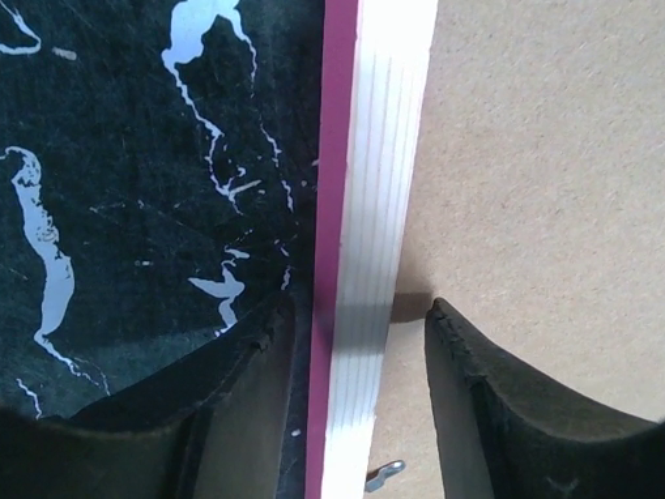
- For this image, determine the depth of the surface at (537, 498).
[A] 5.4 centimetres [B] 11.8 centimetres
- A
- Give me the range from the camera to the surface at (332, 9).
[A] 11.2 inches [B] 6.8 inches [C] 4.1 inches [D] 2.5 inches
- C
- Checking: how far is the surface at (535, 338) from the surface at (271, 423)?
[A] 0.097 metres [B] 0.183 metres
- A
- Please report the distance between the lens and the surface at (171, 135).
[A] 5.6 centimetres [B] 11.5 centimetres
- B
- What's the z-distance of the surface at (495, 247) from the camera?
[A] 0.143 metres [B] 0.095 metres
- A
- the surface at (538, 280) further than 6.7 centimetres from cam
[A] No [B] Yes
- B
